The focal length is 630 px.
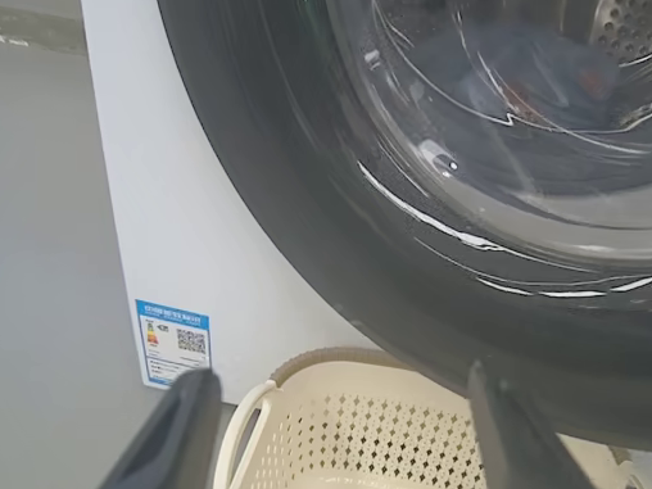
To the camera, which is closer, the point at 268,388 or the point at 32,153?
the point at 268,388

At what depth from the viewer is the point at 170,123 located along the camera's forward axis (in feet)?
1.38

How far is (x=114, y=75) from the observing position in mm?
410

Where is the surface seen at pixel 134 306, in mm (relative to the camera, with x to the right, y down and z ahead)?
(-158, 52, 532)

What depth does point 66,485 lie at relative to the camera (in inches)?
20.61

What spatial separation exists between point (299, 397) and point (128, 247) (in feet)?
0.58

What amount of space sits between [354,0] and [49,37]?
89.1cm

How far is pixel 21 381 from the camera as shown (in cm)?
60.6

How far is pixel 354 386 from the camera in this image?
507 millimetres

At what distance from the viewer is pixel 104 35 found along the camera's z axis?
39.6 cm

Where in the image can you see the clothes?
(542, 80)

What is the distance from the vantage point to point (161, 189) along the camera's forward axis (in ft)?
1.49

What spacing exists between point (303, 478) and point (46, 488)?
0.21 meters

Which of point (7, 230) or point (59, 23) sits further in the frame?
point (59, 23)

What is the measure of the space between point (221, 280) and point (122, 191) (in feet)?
0.32

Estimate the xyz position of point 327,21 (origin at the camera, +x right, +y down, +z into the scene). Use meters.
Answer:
(0.002, -0.127, 0.364)

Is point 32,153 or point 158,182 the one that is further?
point 32,153

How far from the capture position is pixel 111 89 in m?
0.42
